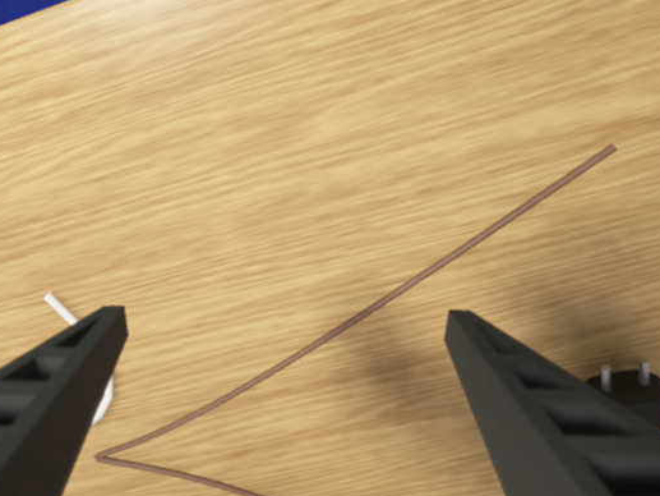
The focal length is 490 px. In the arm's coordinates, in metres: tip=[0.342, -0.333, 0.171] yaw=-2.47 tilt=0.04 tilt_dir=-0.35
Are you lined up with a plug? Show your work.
Plug: pixel (637, 391)
Spot straight below the gripper: (292, 167)
Gap right in the picture ≈ 0.183 m
Gap up in the picture ≈ -0.114 m
Picture right, in the arm's axes = (cos(yaw), sin(yaw)) = (cos(-2.47), sin(-2.47)) = (-0.783, -0.622)
Picture up, in the arm's axes = (-sin(yaw), cos(yaw)) = (0.622, -0.783)
Move = gap right · picture right + gap up · picture up = 0.183 · (-0.783, -0.622) + (-0.114) · (0.622, -0.783) = (-0.214, -0.025) m
Target = tip + move = (0.342, -0.333) + (-0.214, -0.025) = (0.128, -0.358) m
Length of the move = √((-0.214)² + (-0.025)²) = 0.215 m
Lined up (within 0.02 m)? 0.215 ≥ 0.02, so no
